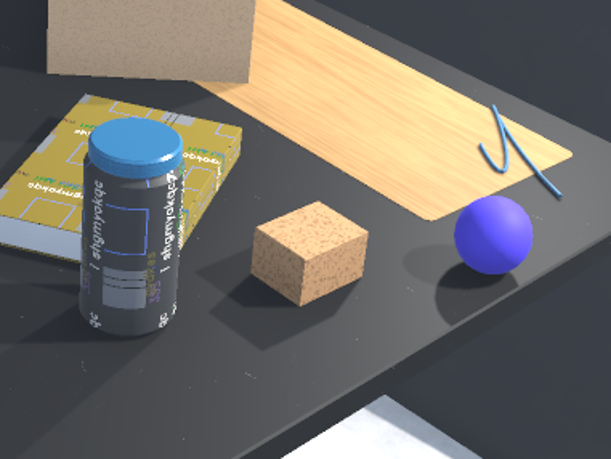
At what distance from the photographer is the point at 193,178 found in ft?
4.148

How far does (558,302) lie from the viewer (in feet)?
6.618

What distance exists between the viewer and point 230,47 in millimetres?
1466

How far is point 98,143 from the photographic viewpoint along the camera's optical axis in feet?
3.439

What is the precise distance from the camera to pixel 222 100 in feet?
4.774

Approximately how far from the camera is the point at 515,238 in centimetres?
120.0

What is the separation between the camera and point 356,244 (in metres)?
1.187

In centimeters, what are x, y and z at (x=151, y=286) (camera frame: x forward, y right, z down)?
(109.1, -11.3, 4.2)

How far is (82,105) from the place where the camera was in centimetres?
135.6

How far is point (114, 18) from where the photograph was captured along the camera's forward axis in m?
1.438
